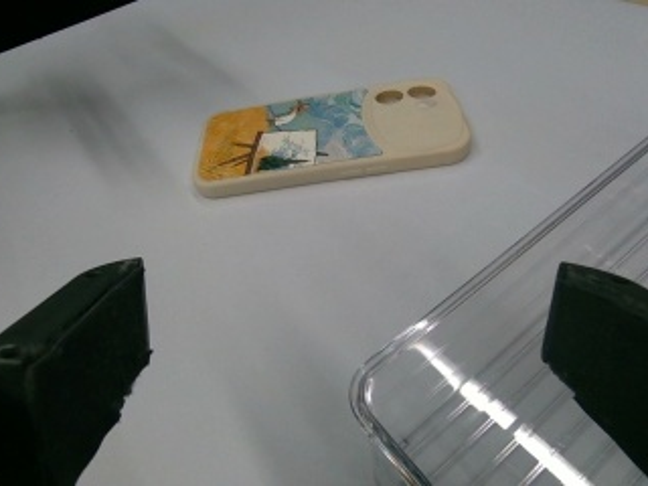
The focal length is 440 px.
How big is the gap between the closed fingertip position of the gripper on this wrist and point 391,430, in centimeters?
9.1

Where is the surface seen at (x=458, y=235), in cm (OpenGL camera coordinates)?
(6.7, 0.4, -22.5)

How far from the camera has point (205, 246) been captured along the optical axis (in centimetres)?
24.5

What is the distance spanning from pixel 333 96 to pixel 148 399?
0.717 ft

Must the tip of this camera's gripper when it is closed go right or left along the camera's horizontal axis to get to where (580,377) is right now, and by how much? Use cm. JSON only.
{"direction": "right", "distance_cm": 4.4}

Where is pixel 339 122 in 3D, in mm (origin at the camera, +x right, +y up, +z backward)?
(9, 77, -282)

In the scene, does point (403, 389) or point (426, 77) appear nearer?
point (403, 389)

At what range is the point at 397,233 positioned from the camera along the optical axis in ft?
0.76

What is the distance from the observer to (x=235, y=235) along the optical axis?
24.7 centimetres

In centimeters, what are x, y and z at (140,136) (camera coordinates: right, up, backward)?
(-13.9, 8.0, -32.5)

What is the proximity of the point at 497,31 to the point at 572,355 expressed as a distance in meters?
0.33

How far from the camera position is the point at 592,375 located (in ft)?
0.26

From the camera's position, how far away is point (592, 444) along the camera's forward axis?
0.520ft

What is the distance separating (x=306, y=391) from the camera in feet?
0.61

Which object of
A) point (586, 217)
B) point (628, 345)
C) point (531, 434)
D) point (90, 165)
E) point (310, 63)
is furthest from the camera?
point (310, 63)

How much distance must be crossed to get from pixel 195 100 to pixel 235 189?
125 millimetres

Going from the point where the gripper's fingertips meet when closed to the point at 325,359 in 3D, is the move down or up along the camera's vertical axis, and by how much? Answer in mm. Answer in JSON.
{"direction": "down", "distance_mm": 45}

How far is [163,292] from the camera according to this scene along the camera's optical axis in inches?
9.01

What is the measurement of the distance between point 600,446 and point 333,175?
177 mm

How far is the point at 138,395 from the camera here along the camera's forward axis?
0.19 metres

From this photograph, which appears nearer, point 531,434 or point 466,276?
point 531,434

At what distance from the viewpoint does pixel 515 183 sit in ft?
0.79

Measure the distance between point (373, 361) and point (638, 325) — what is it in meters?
0.13

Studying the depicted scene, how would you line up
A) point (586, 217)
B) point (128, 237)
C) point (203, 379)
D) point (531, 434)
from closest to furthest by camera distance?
point (531, 434) → point (203, 379) → point (586, 217) → point (128, 237)

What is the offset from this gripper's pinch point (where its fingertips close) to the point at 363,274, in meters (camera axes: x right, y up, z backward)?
(0.016, -0.009, -0.106)

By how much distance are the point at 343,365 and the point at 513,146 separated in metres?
0.16
